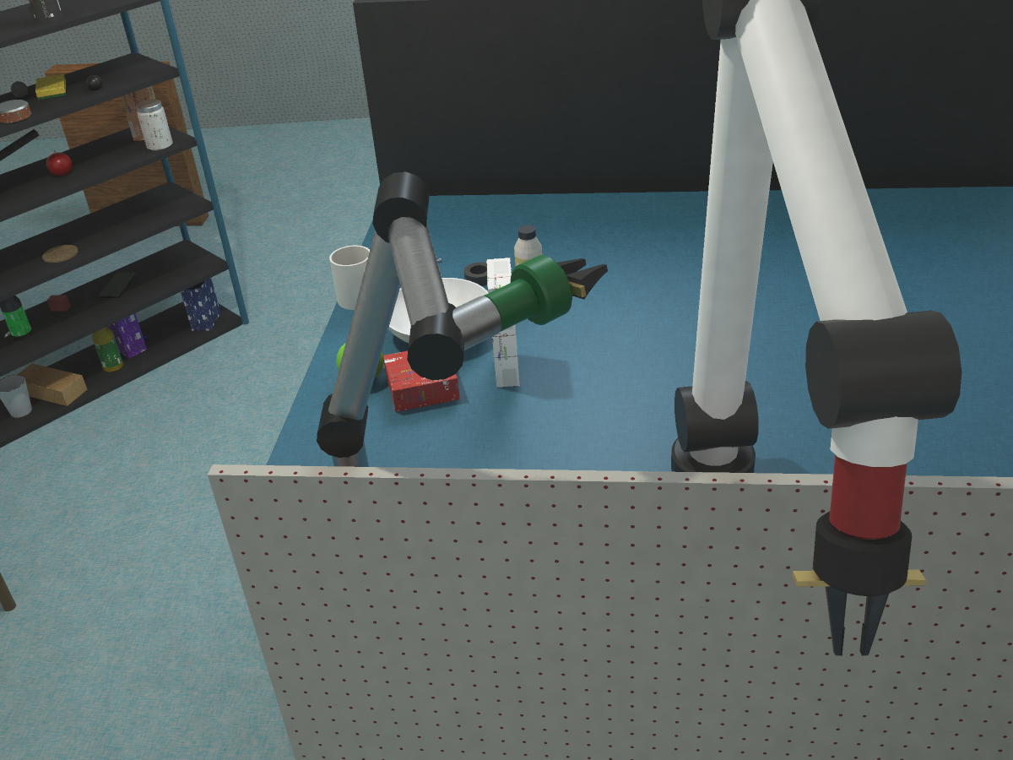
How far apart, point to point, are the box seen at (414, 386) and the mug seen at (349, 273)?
around 32 centimeters

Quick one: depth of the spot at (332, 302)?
around 354 centimeters

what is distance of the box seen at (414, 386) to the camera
around 159 centimeters

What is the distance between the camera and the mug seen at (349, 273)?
around 181 centimeters

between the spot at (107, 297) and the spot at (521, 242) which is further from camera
the spot at (107, 297)

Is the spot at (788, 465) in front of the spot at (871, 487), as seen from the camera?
no

